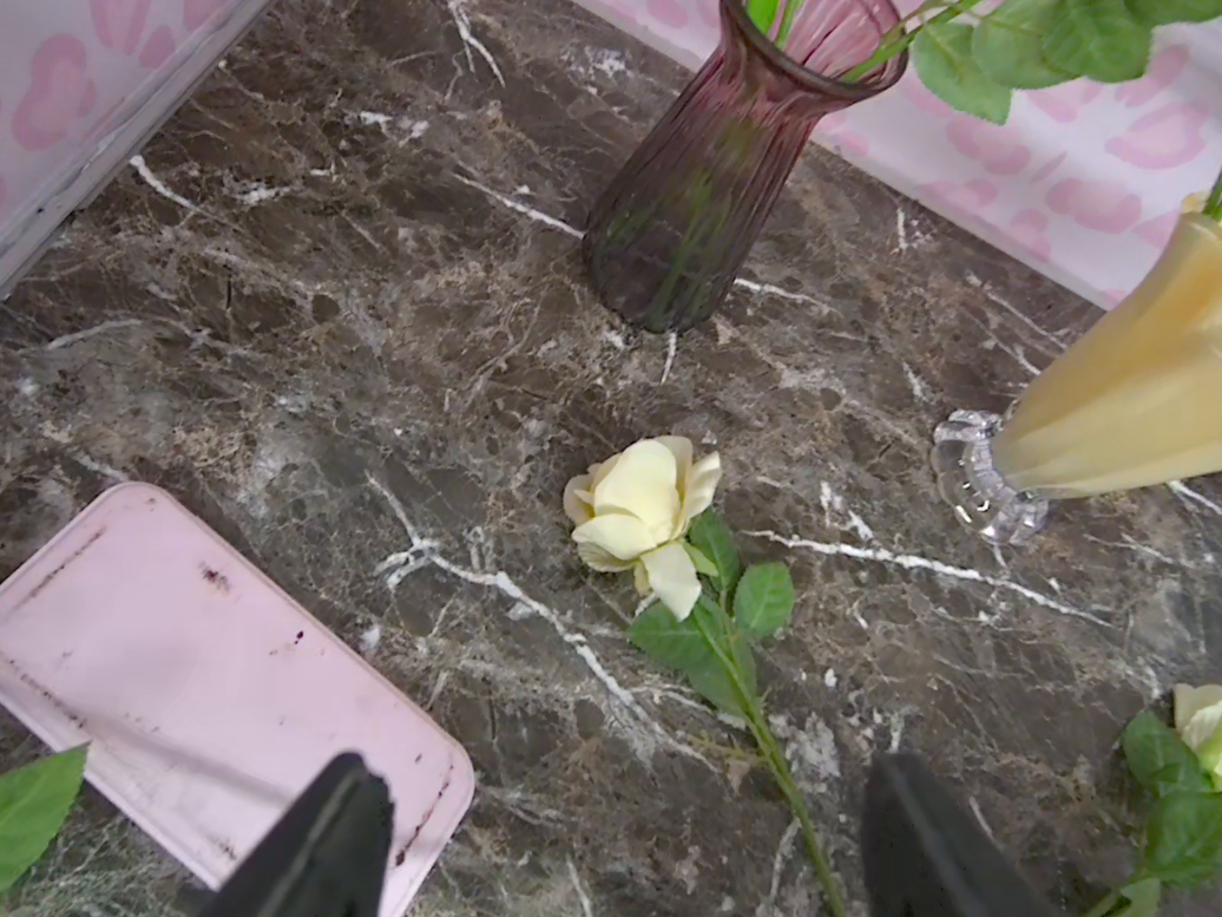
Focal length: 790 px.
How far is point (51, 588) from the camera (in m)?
0.319
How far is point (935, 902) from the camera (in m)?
0.078
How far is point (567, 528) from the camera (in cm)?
43.8
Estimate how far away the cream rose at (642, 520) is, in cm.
41.7
